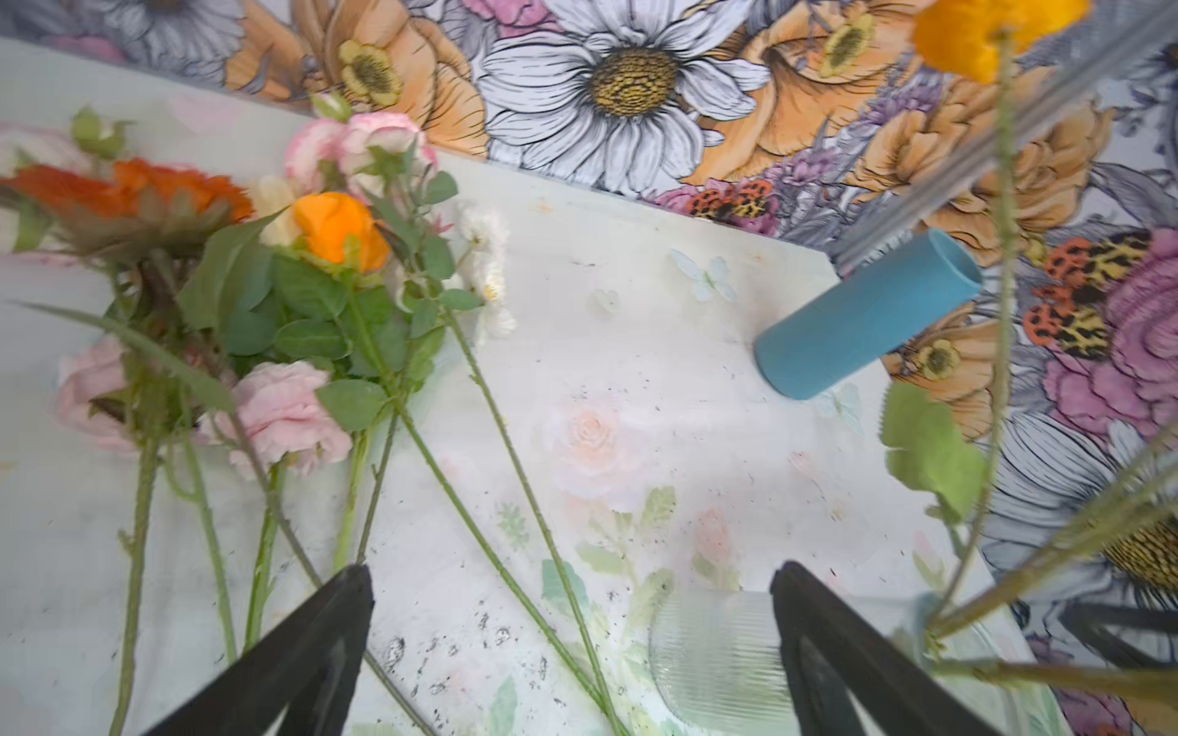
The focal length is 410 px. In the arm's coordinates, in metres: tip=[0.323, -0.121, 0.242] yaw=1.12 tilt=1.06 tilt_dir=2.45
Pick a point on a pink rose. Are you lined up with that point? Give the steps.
Pink rose: pixel (288, 422)
Going straight down, the gripper lands at: (431, 615)
Error right in the picture ~ -0.104 m
Error up in the picture ~ 0.092 m
Picture right, in the arm's axes = (cos(yaw), sin(yaw)) = (cos(1.12), sin(1.12)) = (0.436, 0.900)
Picture up, in the arm's axes = (-sin(yaw), cos(yaw)) = (-0.900, 0.436)
Move = error right * picture right + error up * picture up = -0.104 * (0.436, 0.900) + 0.092 * (-0.900, 0.436) = (-0.128, -0.053) m
New position = tip + move = (0.323, -0.121) + (-0.128, -0.053) = (0.195, -0.174) m
Length of the move = sqrt((-0.128)**2 + (-0.053)**2) = 0.139 m
Lined up (within 0.02 m)? 0.139 >= 0.02, so no
